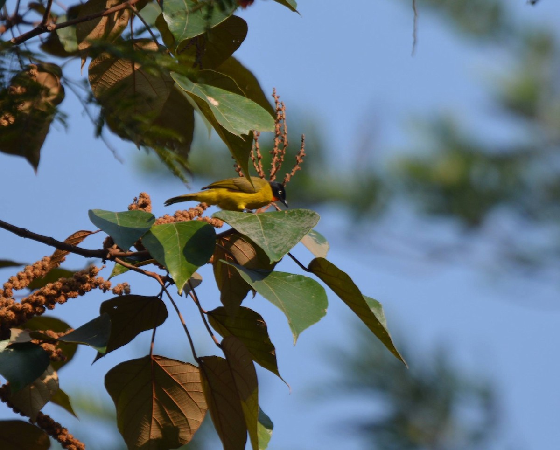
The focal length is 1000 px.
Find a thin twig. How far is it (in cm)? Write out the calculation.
Position in the image: (183, 324)
Edges: (164, 287), (198, 360)
Apparent size = √((198 - 164)² + (360 - 287)²) = 81 px
Physical size ≈ 11.8 cm
Distance = focal length × physical size / apparent size = 1000 × 11.8 / 81 = 145.7 cm
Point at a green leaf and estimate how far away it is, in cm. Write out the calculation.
Position in the image: (355, 301)
Edges: (315, 258), (406, 363)
Apparent size = √((406 - 315)² + (363 - 258)²) = 139 px
Physical size ≈ 19.7 cm
Distance = focal length × physical size / apparent size = 1000 × 19.7 / 139 = 141.7 cm
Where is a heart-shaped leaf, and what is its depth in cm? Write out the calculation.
Position in the image: (272, 228)
Edges: (212, 216), (310, 231)
Apparent size = √((310 - 212)² + (231 - 216)²) = 99 px
Physical size ≈ 13.5 cm
Distance = focal length × physical size / apparent size = 1000 × 13.5 / 99 = 136.4 cm
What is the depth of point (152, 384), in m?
1.505
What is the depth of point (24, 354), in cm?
137.6
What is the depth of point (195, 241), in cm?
137.5
